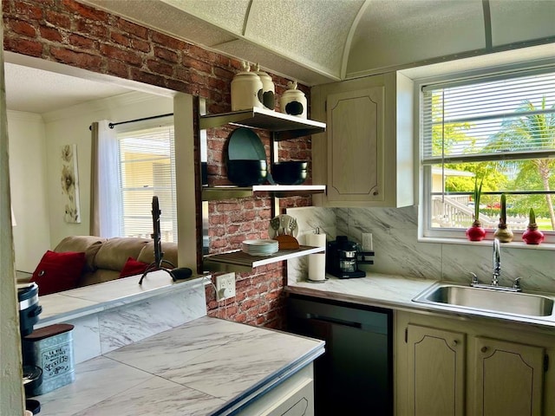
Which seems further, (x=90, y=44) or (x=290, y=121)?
(x=290, y=121)

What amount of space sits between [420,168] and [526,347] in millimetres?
1277

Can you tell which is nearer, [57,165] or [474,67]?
[474,67]

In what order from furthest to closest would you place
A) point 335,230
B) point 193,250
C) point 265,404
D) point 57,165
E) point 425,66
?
point 57,165, point 335,230, point 425,66, point 193,250, point 265,404

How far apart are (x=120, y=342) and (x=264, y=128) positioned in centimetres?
136

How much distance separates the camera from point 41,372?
1.19 meters

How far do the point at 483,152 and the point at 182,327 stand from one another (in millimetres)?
2072

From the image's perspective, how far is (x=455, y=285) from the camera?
248 centimetres

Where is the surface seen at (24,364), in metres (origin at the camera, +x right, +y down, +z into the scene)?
(-0.77, 0.48, 1.21)

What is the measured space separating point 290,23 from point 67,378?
1850mm

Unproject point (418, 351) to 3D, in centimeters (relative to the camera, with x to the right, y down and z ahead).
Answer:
(74, 75, 209)

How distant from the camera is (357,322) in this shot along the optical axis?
2.25m

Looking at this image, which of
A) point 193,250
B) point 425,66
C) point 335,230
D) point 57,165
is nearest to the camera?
point 193,250

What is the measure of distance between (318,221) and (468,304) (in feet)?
3.54

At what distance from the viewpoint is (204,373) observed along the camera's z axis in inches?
52.2

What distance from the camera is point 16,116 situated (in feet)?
12.9

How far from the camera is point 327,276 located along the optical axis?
2.74 metres

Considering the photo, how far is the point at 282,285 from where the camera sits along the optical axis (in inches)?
99.3

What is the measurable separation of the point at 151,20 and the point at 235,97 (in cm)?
50

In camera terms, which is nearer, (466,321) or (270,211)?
(466,321)

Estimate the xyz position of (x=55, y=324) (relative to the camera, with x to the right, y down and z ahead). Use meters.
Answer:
(-0.74, 0.39, 1.33)

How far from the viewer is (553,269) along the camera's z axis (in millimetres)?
2264

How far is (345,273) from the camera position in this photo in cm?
271
